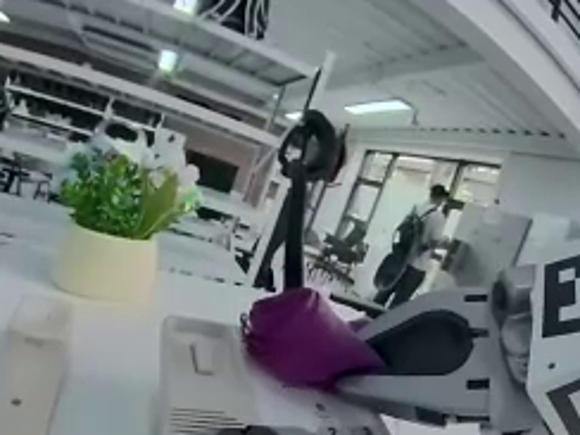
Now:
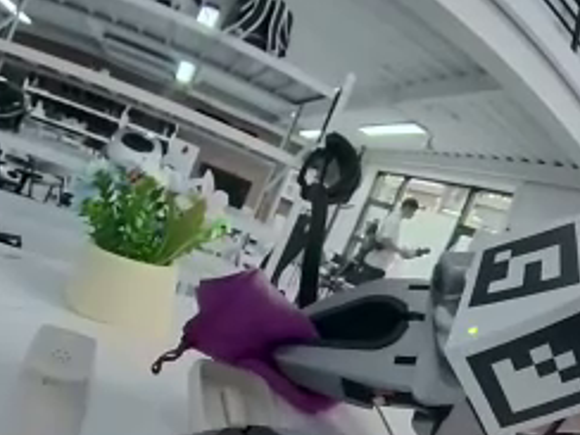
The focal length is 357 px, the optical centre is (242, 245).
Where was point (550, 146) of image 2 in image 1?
[535, 116]
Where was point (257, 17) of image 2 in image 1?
[234, 1]
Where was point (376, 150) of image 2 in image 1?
[362, 129]
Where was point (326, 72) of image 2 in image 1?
[306, 52]
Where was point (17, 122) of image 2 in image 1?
[1, 120]
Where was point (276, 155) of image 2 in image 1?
[261, 138]
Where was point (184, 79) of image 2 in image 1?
[166, 68]
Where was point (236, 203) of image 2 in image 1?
[221, 186]
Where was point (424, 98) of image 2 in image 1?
[407, 74]
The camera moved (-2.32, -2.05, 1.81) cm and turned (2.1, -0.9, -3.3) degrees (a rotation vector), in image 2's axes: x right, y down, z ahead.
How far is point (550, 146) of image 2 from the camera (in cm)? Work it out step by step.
Match in image 1: (535, 116)
Lens distortion: too large to triangulate
Depth by eye: about 282.3 cm
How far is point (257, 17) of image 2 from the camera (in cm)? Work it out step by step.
Match in image 1: (234, 1)
Lens distortion: too large to triangulate
Depth by eye: about 160.6 cm
